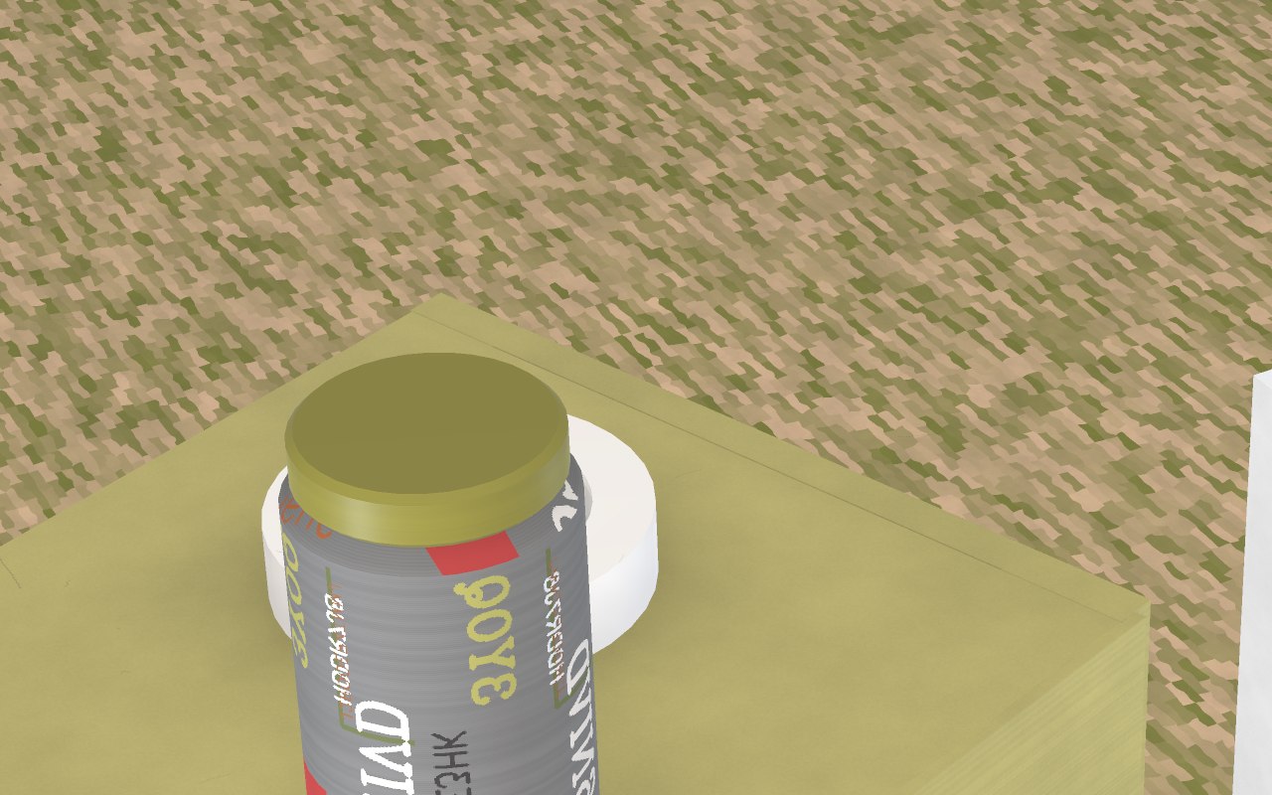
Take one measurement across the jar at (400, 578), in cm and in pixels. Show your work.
Physical span ≈ 7.3 cm
Edge pixels: (286, 585), (587, 569)
Span in pixels = sqrt((587 - 286)^2 + (585 - 569)^2) = 301 px
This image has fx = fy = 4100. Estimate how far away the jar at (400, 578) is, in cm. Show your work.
Distance = focal length * physical span / span in pixels = 4100 * 7.3 / 301 = 99.4 cm
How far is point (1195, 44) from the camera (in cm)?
461.1
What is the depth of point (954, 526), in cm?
118.3
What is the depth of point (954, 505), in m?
3.82
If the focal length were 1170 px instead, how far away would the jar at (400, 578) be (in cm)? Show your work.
Distance = focal length * physical span / span in pixels = 1170 * 7.3 / 301 = 28.4 cm
